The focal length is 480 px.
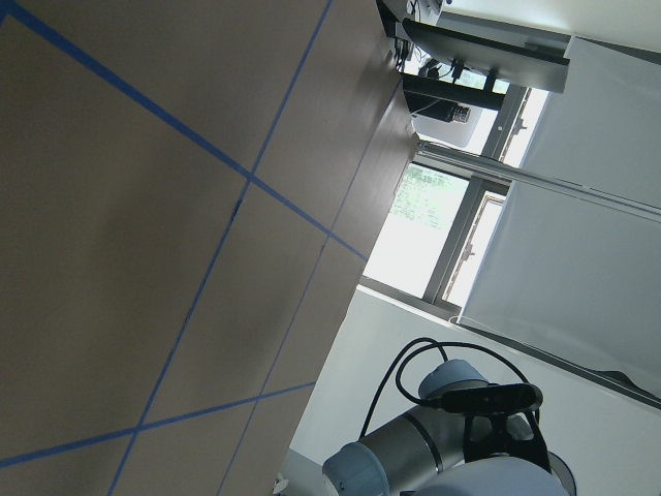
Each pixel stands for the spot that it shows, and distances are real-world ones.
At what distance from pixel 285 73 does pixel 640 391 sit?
217.7cm

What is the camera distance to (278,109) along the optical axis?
659 millimetres

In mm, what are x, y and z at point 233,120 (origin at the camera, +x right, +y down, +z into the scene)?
(-118, -158, 585)

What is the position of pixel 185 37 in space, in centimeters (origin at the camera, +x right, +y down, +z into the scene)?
(-14.1, -20.7, 46.7)

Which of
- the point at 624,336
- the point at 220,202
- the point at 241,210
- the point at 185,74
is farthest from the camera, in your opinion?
the point at 624,336

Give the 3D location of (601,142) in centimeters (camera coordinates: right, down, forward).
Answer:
(129.1, -51.5, 227.9)

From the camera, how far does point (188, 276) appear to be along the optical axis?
63.5 centimetres

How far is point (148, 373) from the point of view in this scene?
0.645 meters

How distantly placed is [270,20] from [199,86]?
139 mm

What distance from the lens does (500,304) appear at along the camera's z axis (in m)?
2.271

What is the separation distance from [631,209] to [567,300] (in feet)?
2.629

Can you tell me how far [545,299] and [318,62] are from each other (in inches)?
74.29

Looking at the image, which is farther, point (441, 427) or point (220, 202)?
point (220, 202)

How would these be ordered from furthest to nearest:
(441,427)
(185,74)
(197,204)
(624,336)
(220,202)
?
(624,336)
(220,202)
(197,204)
(441,427)
(185,74)

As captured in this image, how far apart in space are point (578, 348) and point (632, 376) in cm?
24.2

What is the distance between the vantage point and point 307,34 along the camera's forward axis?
25.87 inches

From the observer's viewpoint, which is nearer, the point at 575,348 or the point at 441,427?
the point at 441,427

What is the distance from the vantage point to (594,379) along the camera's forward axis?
212.4cm

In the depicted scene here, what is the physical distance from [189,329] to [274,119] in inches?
12.59

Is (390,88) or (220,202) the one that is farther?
(390,88)

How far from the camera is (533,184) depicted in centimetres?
160.2

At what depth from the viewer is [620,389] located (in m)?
2.091

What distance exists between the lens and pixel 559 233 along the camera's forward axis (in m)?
2.219
